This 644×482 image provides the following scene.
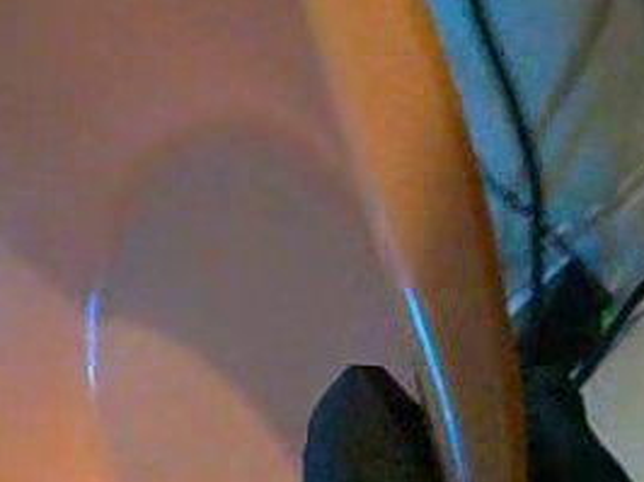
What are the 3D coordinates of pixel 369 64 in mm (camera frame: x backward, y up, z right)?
(-71, 13, 3)

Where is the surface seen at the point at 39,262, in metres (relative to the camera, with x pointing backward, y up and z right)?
(-0.190, -0.005, -0.054)

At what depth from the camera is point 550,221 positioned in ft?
1.659

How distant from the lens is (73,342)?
0.191 m

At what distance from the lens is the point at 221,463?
0.531 ft

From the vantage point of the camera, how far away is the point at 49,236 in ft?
0.617

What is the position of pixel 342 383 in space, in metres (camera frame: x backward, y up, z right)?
(-0.081, -0.012, 0.002)

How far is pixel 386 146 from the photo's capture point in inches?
2.79

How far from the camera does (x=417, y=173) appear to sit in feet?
0.230

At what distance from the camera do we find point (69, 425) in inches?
7.55

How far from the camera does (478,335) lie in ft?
0.225

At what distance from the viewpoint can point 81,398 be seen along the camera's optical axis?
19.1 centimetres

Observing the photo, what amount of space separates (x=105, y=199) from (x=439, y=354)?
12.1cm
